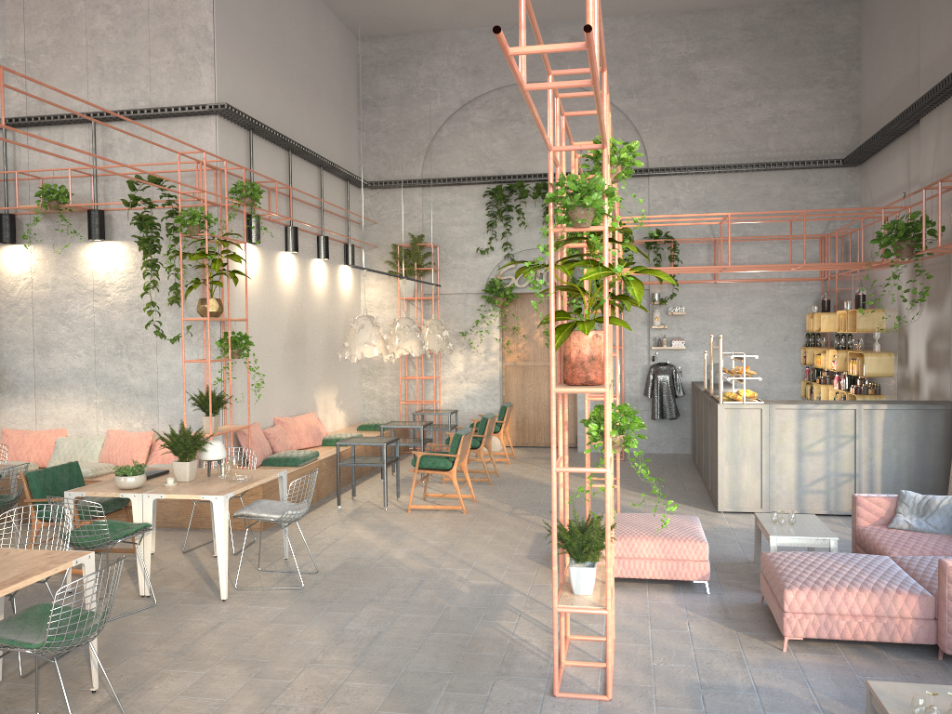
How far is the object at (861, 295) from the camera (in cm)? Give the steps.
Edges: (860, 282), (860, 308)
Actual size: about 33.3 cm
Apparent size = 308 - 282 = 26 px
Focal length: about 820 px
Distance from the camera = focal length * actual size / apparent size = 820 * 33.3 / 26 = 1050.2 cm
